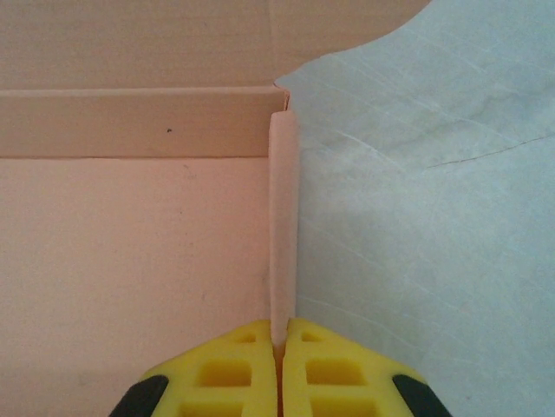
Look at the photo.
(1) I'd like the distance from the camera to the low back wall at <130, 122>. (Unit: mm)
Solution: 114 mm
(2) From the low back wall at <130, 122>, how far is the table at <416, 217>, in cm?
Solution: 10.3 cm
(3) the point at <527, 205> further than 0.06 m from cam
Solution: yes
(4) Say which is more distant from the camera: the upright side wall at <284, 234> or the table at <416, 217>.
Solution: the table
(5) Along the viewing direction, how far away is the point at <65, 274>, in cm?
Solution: 12.9 cm
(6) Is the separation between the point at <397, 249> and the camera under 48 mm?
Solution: no
